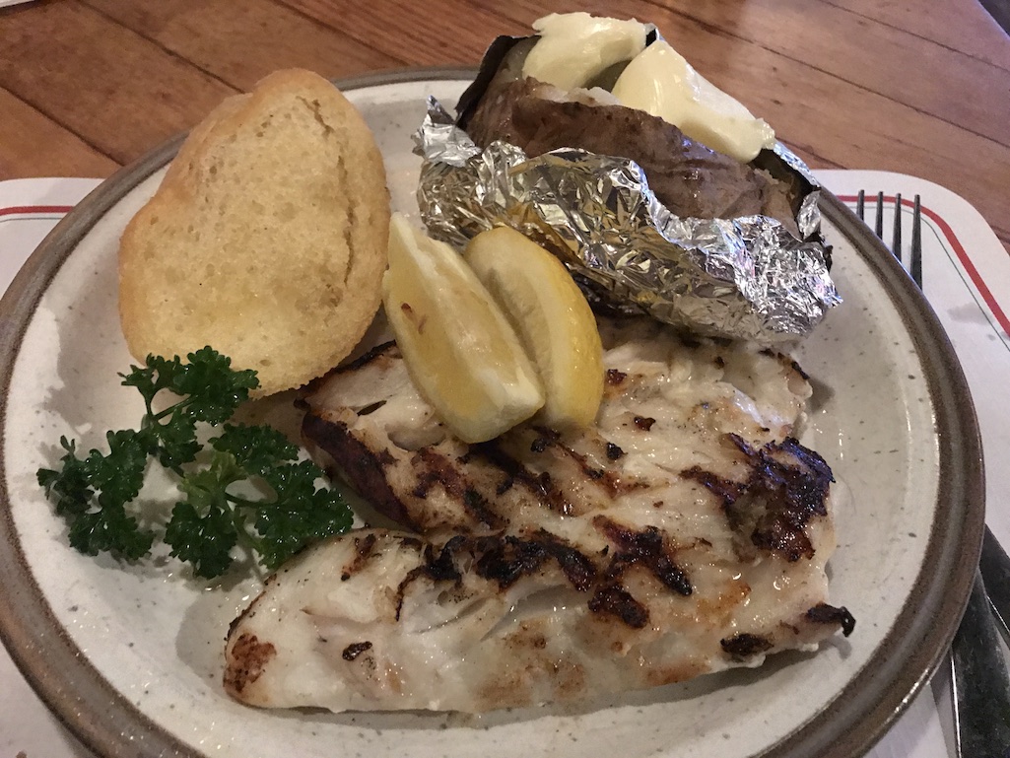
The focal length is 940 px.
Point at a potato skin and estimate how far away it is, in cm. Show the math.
Location: (636, 142)
Endpoints: (481, 99), (790, 208)
Span in pixels = √((790 - 481)² + (208 - 99)²) = 328 px
Actual span ≈ 9.9 cm
Distance from the camera = focal length × actual span / span in pixels = 940 × 9.9 / 328 = 28.4 cm
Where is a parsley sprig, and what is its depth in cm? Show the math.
Location: (198, 477)
Endpoints: (43, 468), (344, 502)
Span in pixels = √((344 - 43)² + (502 - 468)²) = 303 px
Actual span ≈ 8.6 cm
Distance from the camera = focal length × actual span / span in pixels = 940 × 8.6 / 303 = 26.7 cm
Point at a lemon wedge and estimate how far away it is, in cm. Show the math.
Location: (455, 338)
Endpoints: (391, 222), (506, 430)
Span in pixels = √((506 - 391)² + (430 - 222)²) = 238 px
Actual span ≈ 6.8 cm
Distance from the camera = focal length × actual span / span in pixels = 940 × 6.8 / 238 = 26.9 cm
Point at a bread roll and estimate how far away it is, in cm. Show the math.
Location: (261, 237)
Endpoints: (183, 355), (337, 91)
Span in pixels = √((337 - 183)² + (355 - 91)²) = 306 px
Actual span ≈ 10.2 cm
Distance from the camera = focal length × actual span / span in pixels = 940 × 10.2 / 306 = 31.3 cm
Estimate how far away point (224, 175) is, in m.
0.32
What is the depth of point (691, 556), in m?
0.25
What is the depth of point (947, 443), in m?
0.28
